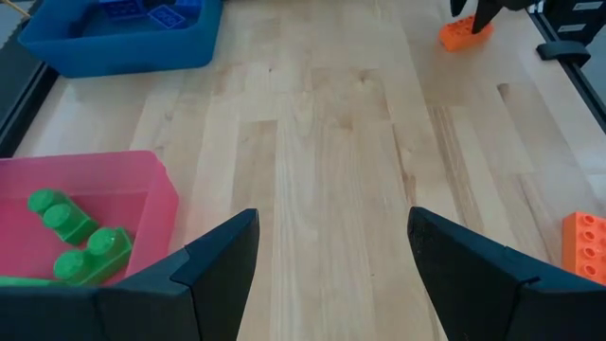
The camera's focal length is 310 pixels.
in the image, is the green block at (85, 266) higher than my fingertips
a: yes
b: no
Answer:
b
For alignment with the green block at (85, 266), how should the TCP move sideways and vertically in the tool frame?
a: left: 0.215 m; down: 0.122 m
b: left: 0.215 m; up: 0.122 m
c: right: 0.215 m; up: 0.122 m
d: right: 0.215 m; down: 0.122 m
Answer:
a
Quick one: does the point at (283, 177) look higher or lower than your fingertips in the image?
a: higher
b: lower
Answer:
a
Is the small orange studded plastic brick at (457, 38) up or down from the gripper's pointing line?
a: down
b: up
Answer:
b
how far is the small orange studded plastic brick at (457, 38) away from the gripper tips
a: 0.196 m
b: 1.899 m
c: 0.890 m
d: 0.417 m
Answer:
d
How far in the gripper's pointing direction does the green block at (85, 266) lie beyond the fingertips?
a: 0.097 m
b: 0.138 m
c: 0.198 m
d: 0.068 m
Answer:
b
